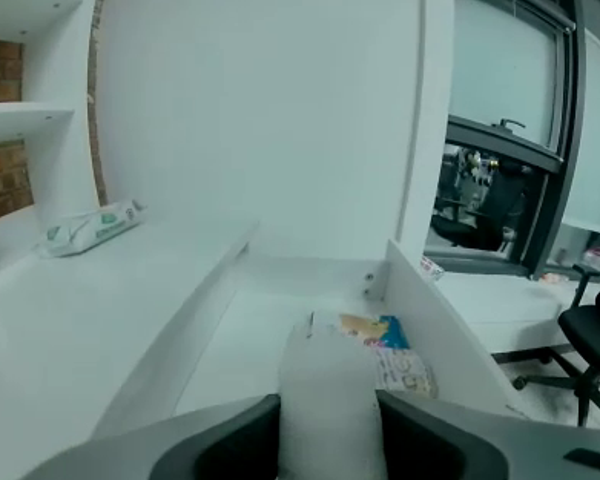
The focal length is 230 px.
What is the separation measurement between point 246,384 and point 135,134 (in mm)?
786

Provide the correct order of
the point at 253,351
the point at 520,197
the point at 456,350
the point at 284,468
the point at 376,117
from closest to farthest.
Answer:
the point at 284,468 → the point at 456,350 → the point at 253,351 → the point at 376,117 → the point at 520,197

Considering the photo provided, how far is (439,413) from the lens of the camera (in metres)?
0.054

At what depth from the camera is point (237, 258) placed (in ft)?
1.342

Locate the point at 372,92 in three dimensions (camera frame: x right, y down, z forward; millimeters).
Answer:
(188, -414, 591)

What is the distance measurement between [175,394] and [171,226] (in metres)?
0.289

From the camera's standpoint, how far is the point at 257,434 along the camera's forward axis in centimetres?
6.2

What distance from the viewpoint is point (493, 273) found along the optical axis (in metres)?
0.986

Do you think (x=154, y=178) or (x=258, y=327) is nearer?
(x=258, y=327)

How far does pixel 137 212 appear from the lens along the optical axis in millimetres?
401

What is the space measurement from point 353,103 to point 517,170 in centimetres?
117.8

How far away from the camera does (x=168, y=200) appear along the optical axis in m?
0.707

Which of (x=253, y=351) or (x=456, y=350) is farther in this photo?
(x=253, y=351)

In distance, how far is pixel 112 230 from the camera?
1.091ft

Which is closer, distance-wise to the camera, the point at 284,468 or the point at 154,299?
the point at 284,468

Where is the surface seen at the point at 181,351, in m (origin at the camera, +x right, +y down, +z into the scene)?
(-0.142, 0.126, 0.237)

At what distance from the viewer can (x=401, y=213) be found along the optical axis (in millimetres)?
694

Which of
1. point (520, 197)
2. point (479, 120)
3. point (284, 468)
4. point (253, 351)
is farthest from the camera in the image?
point (520, 197)

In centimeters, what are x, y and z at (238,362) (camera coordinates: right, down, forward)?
(-8.4, 15.8, 27.2)

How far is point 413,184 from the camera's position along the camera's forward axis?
653mm

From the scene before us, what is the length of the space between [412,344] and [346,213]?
491mm

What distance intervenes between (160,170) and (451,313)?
0.812m

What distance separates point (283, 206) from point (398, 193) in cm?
34.9
